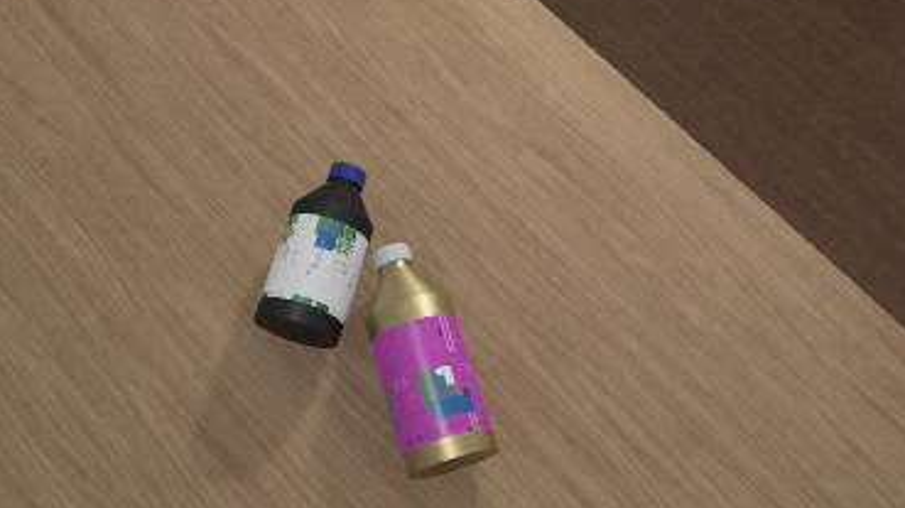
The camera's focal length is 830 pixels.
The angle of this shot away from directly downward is 22 deg.
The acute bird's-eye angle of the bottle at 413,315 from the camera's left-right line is 73 deg.
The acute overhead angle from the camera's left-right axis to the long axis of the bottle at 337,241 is 76 deg.
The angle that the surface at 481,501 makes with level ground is 0 deg.
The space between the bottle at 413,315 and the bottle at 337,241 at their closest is 6 millimeters.
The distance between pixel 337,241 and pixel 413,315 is 84 millimeters.
